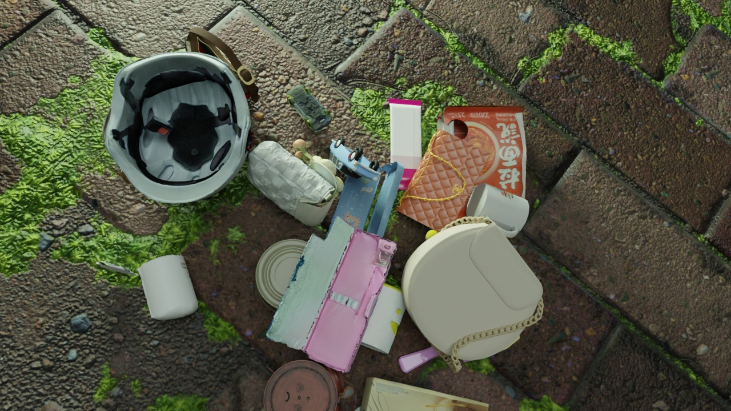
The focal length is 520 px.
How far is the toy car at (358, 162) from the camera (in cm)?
96.1
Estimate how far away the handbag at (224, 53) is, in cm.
97.6
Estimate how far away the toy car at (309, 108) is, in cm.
103.3
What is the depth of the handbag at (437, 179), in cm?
98.4
